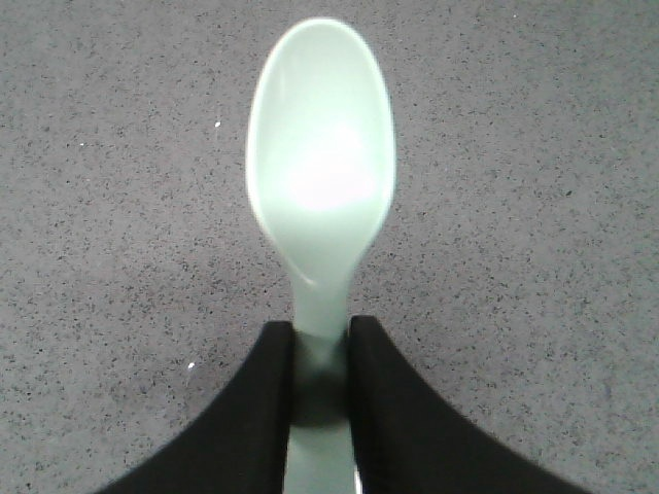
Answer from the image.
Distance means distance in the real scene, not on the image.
What's the distance between the point at (482, 415) and the point at (436, 208)?
Answer: around 6.4 inches
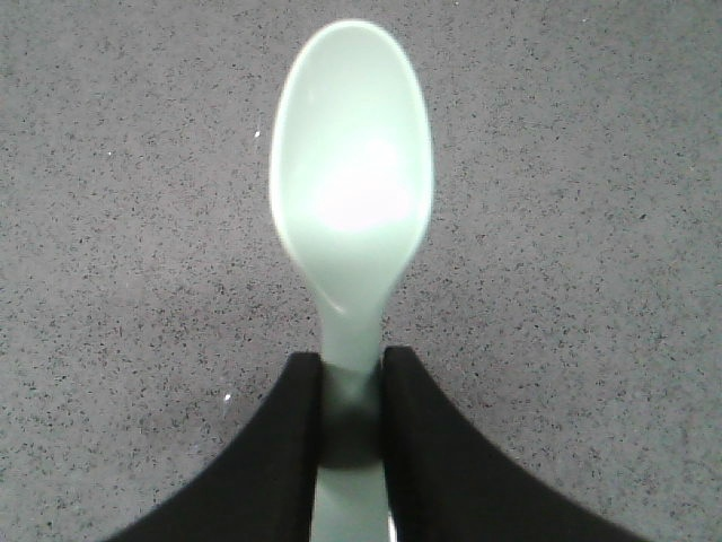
What's the distance between the point at (281, 35) and the point at (582, 431)?
Answer: around 15.2 inches
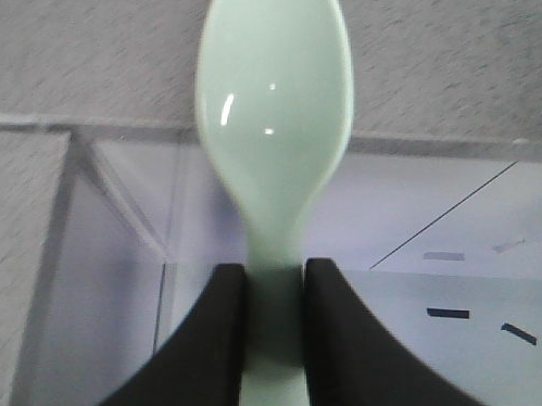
What's the distance between the point at (187, 321) and the point at (96, 131)?
Answer: around 13.9 inches
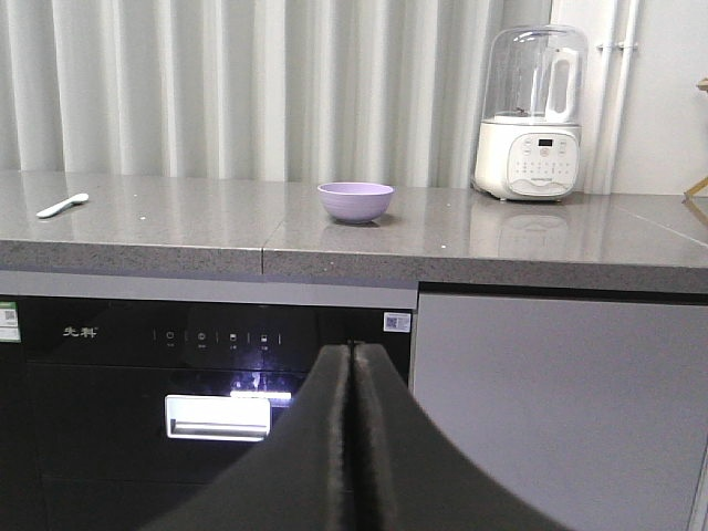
What's the distance between the point at (329, 136) and the point at (511, 372)?
Answer: around 30.0 inches
